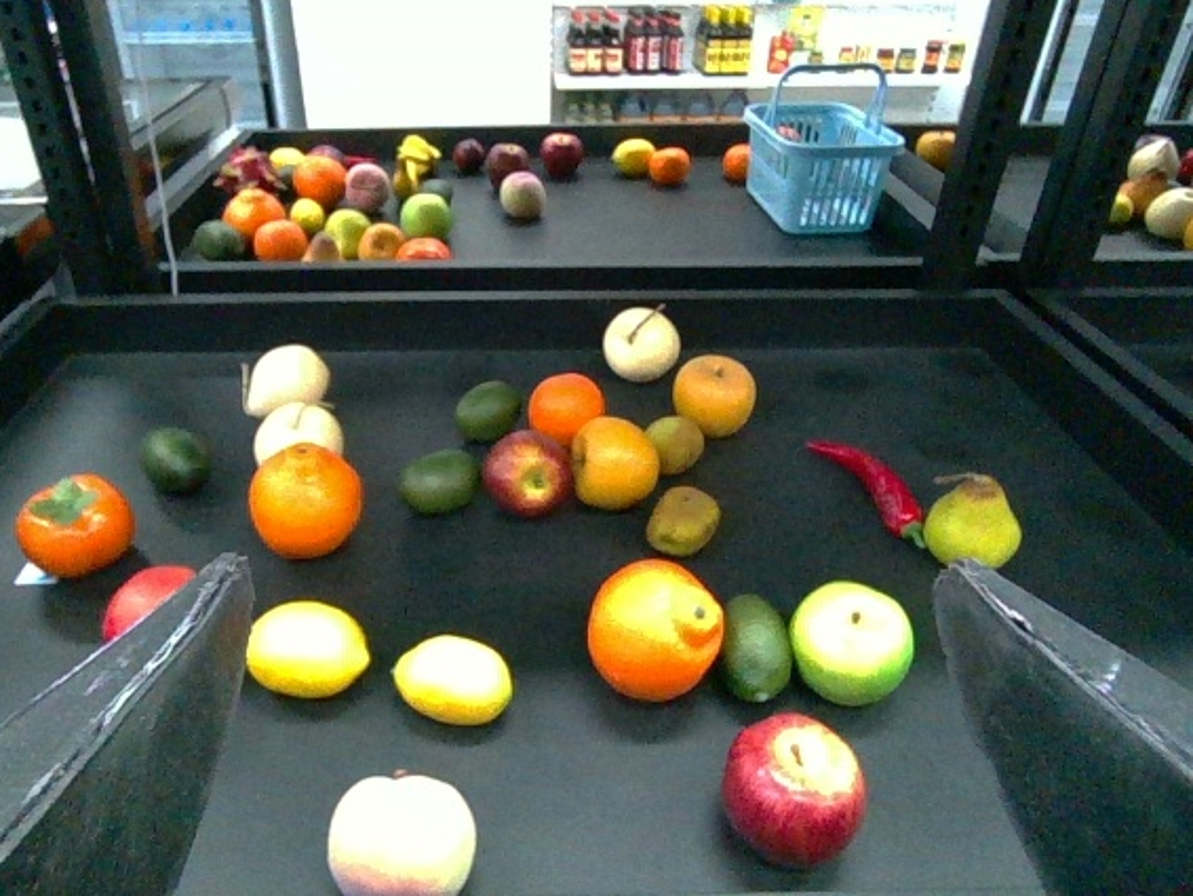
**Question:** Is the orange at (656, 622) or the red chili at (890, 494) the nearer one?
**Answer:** The orange is nearer the lens.

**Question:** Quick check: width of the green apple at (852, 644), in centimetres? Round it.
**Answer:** About 8 cm across.

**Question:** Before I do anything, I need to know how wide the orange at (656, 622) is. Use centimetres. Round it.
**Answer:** Maybe 9 cm.

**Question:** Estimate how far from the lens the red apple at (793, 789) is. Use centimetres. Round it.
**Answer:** 48 cm, roughly.

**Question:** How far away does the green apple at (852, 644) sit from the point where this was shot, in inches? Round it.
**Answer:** 23 in.

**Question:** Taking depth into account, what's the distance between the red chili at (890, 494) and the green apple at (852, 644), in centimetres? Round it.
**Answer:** Approximately 24 cm.

